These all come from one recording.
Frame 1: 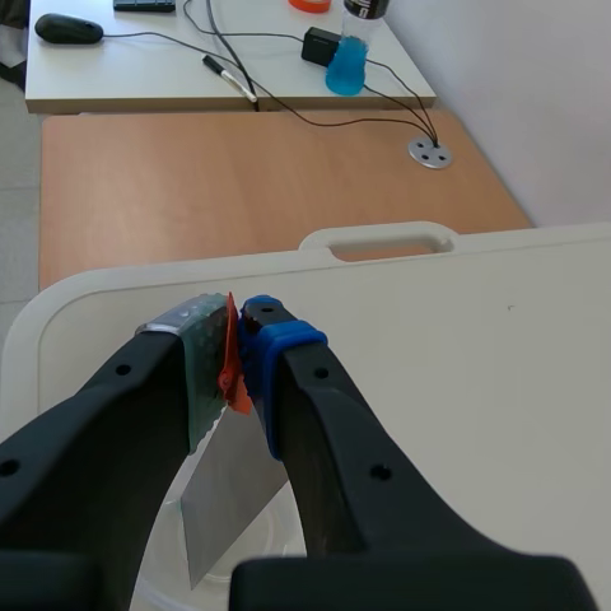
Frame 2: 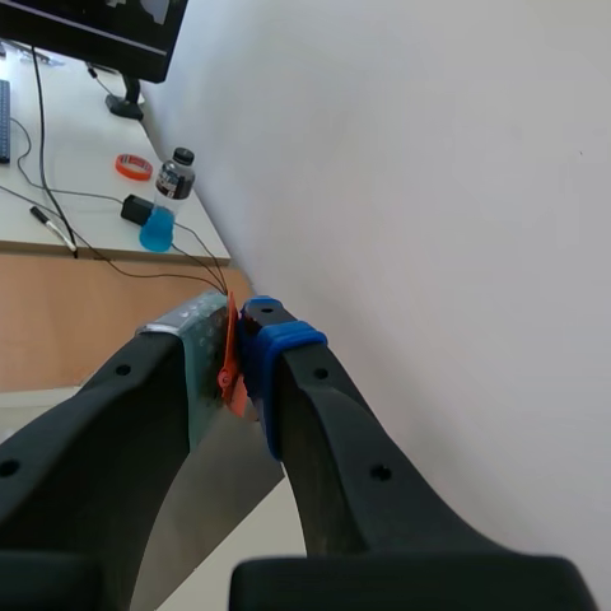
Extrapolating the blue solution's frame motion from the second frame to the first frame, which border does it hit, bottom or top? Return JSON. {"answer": "top"}
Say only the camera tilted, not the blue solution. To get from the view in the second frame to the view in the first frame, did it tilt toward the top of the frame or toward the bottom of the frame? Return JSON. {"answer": "toward the bottom of the frame"}
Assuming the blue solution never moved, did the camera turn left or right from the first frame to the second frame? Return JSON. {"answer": "right"}
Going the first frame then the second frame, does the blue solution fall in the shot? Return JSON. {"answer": "yes"}
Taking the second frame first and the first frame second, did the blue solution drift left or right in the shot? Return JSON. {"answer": "right"}
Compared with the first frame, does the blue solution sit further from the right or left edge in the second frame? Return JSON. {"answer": "right"}
